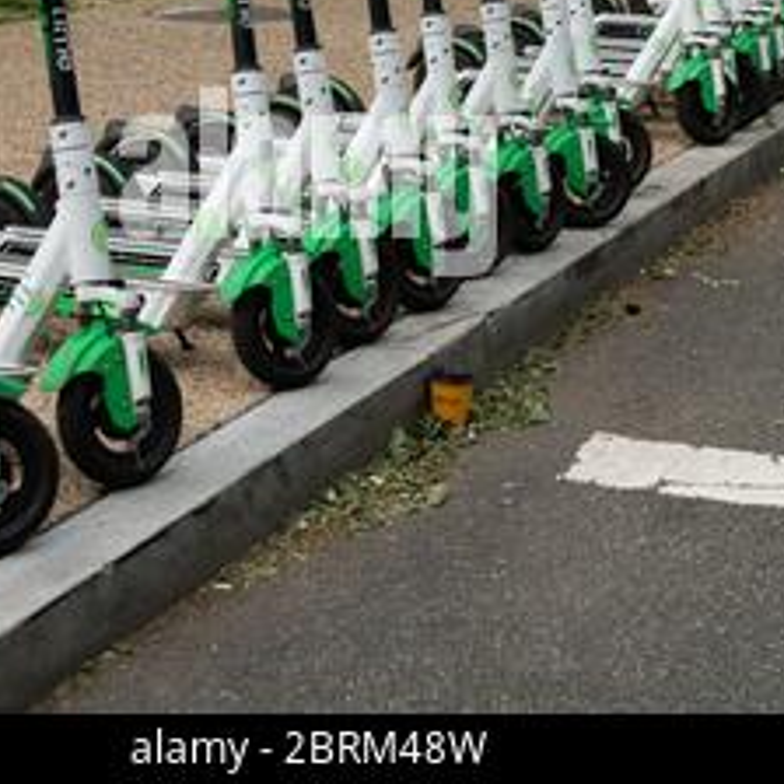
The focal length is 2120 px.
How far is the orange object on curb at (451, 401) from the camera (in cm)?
543.4
